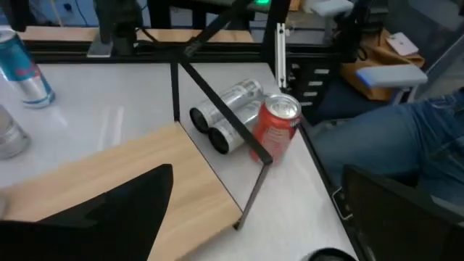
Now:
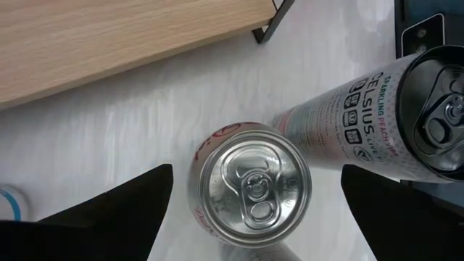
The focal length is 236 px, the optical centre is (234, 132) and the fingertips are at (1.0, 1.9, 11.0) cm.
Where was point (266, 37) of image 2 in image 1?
[240, 225]
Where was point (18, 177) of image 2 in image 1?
out of view
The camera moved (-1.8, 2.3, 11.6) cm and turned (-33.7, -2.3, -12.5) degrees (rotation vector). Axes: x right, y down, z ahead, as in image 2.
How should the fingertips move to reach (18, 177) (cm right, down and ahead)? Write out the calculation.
Match in image 1: out of view, so can't triangulate
Depth by eye ≈ 19.7 cm
Right of the camera ≈ -18.3 cm
Down from the camera ≈ 3.8 cm
Offset = (right, down, depth) - fingertips = (-18.3, 3.8, 19.7) - (1.0, 1.9, 11.0) = (-19.3, 1.9, 8.7) cm
Between the fingers? no
